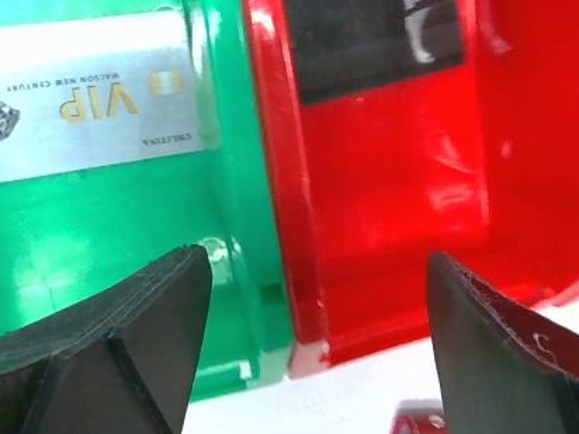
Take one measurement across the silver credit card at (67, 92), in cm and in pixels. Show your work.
Actual span ≈ 5.4 cm
Edges: (57, 22), (79, 169)
Apparent span = √((79 − 57)² + (169 − 22)²) = 149 px
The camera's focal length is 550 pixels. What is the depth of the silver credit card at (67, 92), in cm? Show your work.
Depth = focal length × actual span ÷ apparent span = 550 × 5.4 ÷ 149 = 19.9 cm
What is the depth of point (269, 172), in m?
0.156
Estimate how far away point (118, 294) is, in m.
0.105
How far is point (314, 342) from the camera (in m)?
0.169
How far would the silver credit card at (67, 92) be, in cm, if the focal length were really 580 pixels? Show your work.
Depth = focal length × actual span ÷ apparent span = 580 × 5.4 ÷ 149 = 21.0 cm
